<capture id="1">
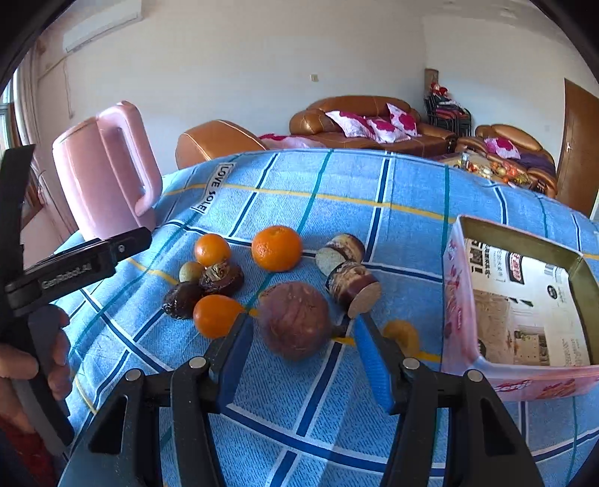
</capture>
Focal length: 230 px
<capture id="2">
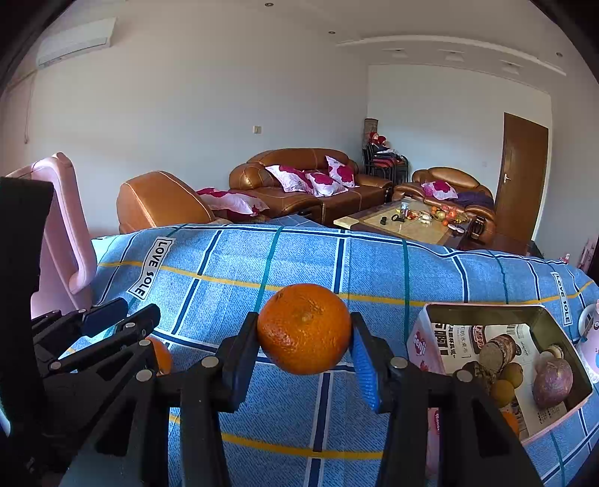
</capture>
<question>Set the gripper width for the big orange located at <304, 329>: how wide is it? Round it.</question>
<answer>4 cm</answer>
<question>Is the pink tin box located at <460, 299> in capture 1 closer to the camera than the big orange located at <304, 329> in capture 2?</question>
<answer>no</answer>
